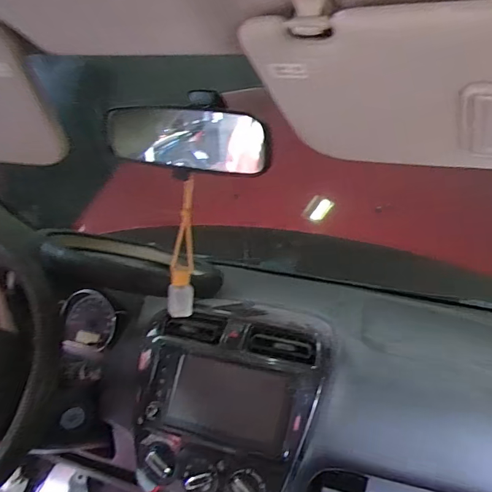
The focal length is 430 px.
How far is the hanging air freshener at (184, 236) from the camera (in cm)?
52.3
